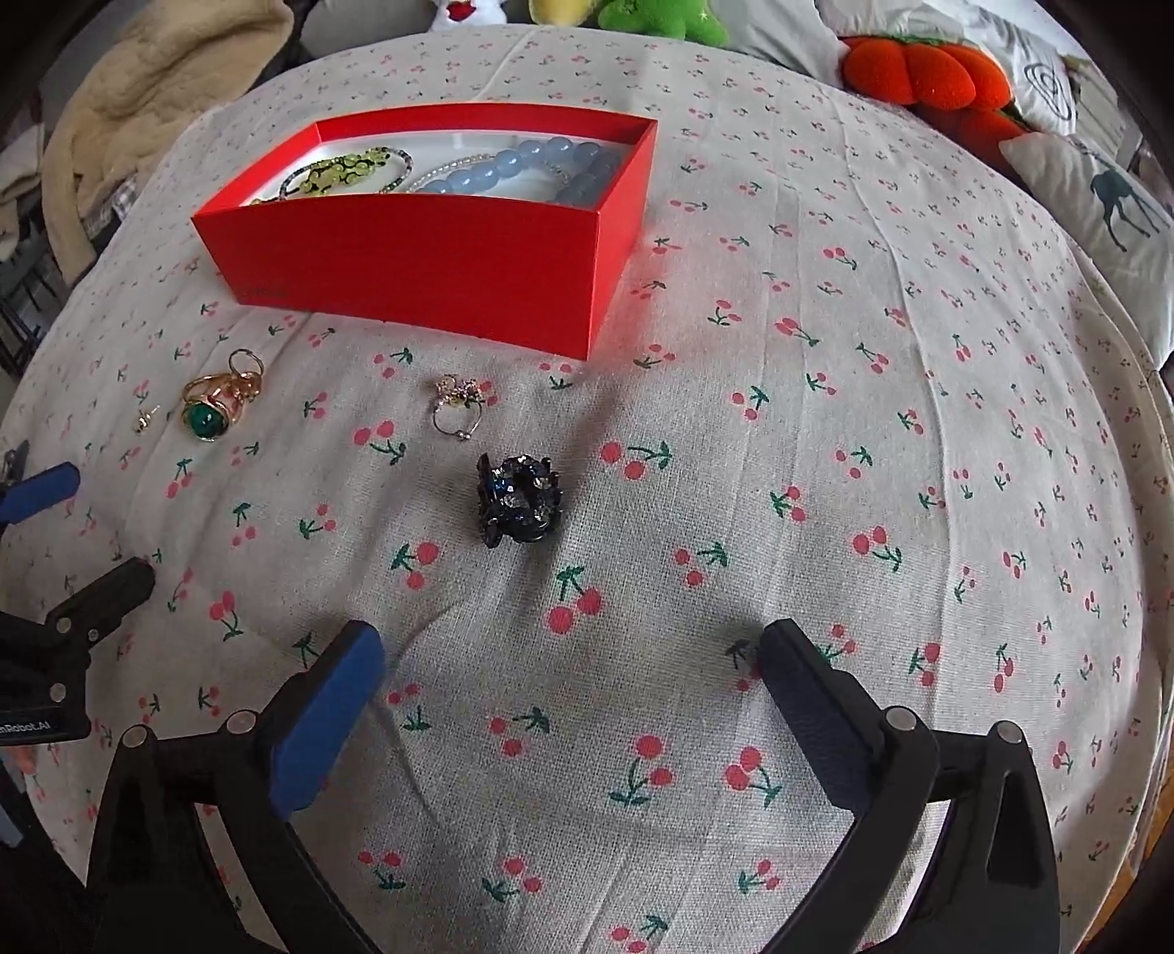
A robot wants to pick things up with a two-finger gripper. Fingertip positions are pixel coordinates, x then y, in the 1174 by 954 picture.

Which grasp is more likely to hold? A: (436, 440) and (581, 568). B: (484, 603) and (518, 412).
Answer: B

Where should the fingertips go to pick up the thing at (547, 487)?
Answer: [[489, 603], [543, 415]]

